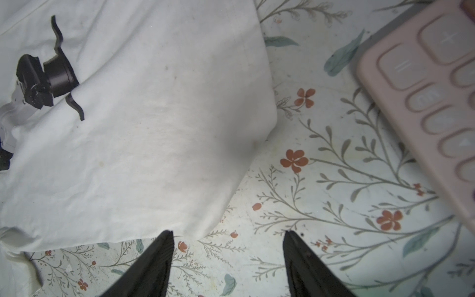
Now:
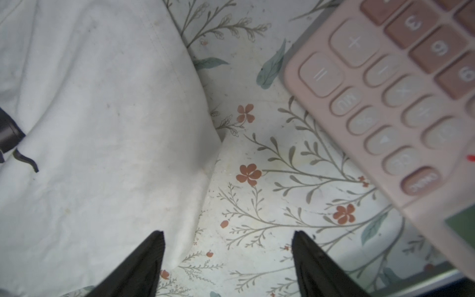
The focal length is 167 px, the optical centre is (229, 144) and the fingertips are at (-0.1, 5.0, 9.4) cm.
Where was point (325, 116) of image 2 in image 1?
[399, 110]
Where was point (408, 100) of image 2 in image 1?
out of view
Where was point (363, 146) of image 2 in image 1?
[437, 146]
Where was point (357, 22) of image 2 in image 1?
[455, 19]
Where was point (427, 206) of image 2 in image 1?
out of view
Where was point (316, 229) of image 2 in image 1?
[354, 230]
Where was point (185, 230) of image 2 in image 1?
[220, 202]
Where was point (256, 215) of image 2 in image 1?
[292, 204]
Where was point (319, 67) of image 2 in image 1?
[402, 59]
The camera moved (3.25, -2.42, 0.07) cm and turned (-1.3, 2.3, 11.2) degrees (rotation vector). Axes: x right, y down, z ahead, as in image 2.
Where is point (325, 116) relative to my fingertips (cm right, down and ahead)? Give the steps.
Match in image 1: (399, 110)
Lens distortion: small
Corrected for the turn = (399, 110) rotated by (1.3, -2.3, -11.2) degrees = (377, 77)
Disparity in x = 377 - 325 = 52 px
Pixels from centre = 377 - 229 = 148 px
Depth = (focal length · move right - pixels from centre · move ahead) / disparity = (167 · 3.25 - 148 · 0.07) / 52 = (542.75 - 10.36) / 52 = 532.39 / 52 = 10.2 cm
Right of the camera = (x - centre x) · depth / focal length = (325 - 229) · 10.2 / 167 = 5.9 cm
Down from the camera = (y - centre y) · depth / focal length = (116 - 144) · 10.2 / 167 = -1.7 cm
Offset = (right, down, depth) - fingertips = (5.9, -1.7, 10.2) - (-0.1, 5.0, 9.4) = (6.0, -6.7, 0.8) cm
Would the fingertips close on that exact spot? no
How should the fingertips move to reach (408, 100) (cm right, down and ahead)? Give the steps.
Match in image 1: out of view, so can't triangulate
Depth by eye ≈ 8.8 cm
Right of the camera = (x - centre x) · depth / focal length = (408 - 229) · 8.8 / 167 = 9.4 cm
Down from the camera = (y - centre y) · depth / focal length = (100 - 144) · 8.8 / 167 = -2.3 cm
Offset = (right, down, depth) - fingertips = (9.4, -2.3, 8.8) - (-0.1, 5.0, 9.4) = (9.5, -7.3, -0.6) cm
Would the fingertips close on that exact spot? no
